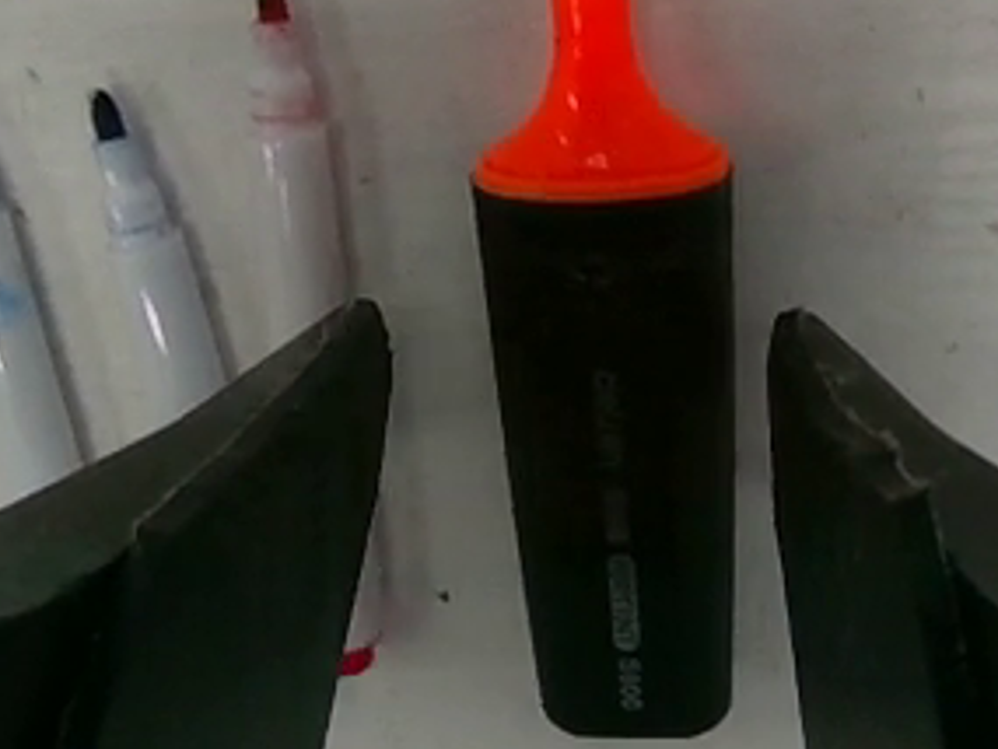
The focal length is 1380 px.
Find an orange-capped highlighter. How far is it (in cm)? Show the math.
Location: (604, 204)
Endpoints: (490, 327), (728, 324)
Size in pixels = √((728 - 490)² + (327 - 324)²) = 238 px
True size ≈ 2.5 cm
Depth = focal length × true size / size in pixels = 1380 × 2.5 / 238 = 14.5 cm
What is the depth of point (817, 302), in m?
0.159
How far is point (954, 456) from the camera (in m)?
0.102
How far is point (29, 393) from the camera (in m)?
0.164
